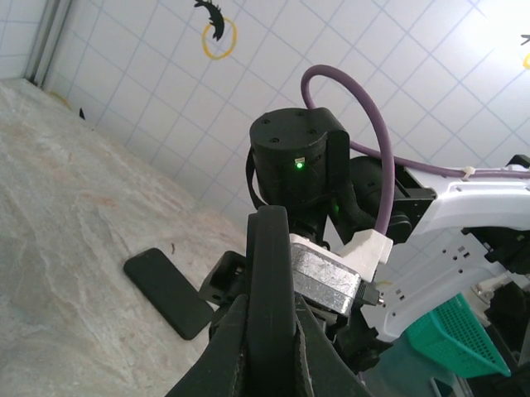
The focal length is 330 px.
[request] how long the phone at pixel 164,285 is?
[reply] 6in
